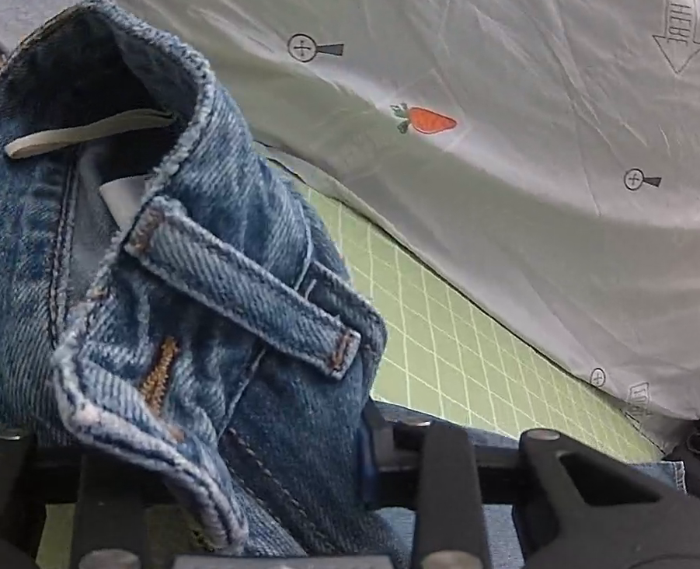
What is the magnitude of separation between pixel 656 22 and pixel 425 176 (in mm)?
309

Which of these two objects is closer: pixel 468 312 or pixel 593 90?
pixel 593 90

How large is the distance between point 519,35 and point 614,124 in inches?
6.03

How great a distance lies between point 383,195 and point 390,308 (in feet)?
0.491

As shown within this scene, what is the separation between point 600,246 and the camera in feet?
2.179

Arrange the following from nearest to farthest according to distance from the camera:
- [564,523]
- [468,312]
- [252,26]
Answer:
[564,523] < [252,26] < [468,312]

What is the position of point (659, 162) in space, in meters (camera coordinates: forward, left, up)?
(0.599, -0.369, 0.136)

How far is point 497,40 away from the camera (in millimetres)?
518

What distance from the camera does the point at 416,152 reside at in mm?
575

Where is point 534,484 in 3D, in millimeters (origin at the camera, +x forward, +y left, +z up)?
(87, -31, -33)

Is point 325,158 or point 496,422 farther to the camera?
point 325,158

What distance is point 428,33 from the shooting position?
507 millimetres

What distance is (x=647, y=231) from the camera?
647 mm

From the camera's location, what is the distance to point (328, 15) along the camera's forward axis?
0.486 metres

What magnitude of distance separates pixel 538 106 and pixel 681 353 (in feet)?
1.456

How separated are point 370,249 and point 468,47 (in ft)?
0.734

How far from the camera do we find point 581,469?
9.0 centimetres

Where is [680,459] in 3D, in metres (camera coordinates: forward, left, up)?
(0.766, -0.522, -0.274)

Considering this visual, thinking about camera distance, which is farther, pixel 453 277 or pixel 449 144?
pixel 453 277

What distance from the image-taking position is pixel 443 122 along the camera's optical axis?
1.858 feet

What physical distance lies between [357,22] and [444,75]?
4.06 inches

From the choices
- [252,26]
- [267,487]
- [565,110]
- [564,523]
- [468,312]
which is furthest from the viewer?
[468,312]

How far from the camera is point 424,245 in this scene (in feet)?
2.114
